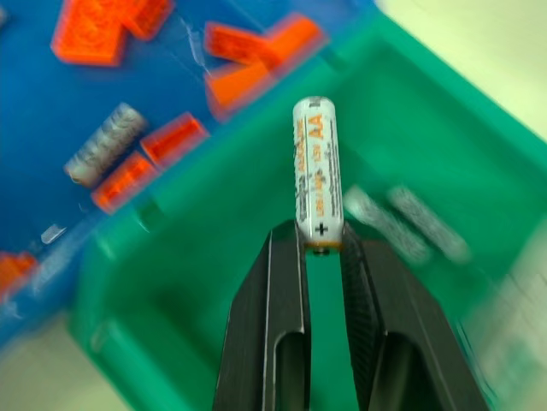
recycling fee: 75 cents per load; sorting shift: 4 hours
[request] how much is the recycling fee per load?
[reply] 75 cents
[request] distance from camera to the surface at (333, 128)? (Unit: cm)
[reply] 10.7 centimeters
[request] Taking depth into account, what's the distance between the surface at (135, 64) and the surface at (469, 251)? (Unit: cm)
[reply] 21.0 centimeters
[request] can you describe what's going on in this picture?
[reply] a dark gripper is holding a worn white aa battery over a green bin that has two more blurry, light-coloured cylinders in it. next to it is a blue area with several orange-red bricks and another battery-like cylinder lying around.
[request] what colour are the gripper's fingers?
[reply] black or dark grey
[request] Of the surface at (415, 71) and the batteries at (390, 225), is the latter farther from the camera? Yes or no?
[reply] yes
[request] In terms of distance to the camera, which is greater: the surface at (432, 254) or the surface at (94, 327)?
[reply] the surface at (432, 254)
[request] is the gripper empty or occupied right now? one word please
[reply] occupied
